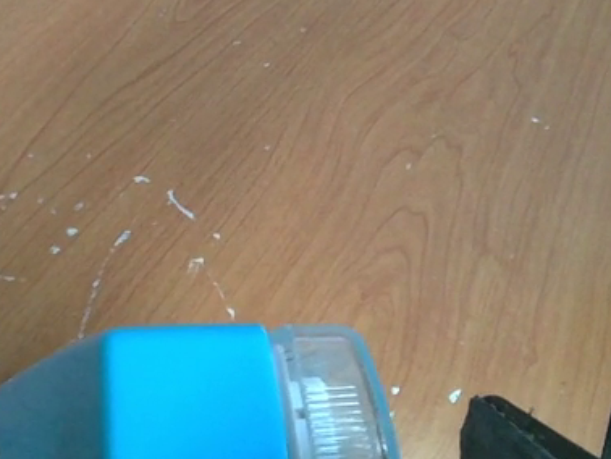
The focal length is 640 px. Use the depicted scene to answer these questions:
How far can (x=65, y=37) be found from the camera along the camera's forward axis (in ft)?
1.111

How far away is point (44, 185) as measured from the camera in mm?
297

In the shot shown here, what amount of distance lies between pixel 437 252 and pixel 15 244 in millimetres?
221

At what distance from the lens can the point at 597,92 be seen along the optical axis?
1.546 feet

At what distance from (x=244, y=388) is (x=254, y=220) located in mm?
245

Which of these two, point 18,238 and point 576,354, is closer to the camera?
point 18,238

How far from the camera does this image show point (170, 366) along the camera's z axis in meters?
0.086

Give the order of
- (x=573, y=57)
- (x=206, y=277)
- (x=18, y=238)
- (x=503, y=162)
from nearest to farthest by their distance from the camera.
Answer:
(x=18, y=238) < (x=206, y=277) < (x=503, y=162) < (x=573, y=57)

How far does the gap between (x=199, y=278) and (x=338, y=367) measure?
0.717 feet

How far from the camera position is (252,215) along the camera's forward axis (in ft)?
1.086

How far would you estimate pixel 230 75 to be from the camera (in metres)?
0.367

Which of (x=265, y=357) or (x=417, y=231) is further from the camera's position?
(x=417, y=231)

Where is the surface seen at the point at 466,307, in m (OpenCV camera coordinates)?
(0.084, 0.041, 0.352)

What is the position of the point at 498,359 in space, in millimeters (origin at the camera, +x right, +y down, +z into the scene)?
(98, 67, 345)

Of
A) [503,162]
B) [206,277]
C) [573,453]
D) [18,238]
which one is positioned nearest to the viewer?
[573,453]

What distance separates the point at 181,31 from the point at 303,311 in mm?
182

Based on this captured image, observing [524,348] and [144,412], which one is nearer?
[144,412]

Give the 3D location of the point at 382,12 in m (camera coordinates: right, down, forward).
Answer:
(0.051, -0.148, 0.435)

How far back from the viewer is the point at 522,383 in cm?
34.4

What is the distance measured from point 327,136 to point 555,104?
0.178m

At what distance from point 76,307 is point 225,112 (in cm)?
14.0

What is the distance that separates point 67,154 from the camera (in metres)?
0.309

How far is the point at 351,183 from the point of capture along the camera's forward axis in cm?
36.2
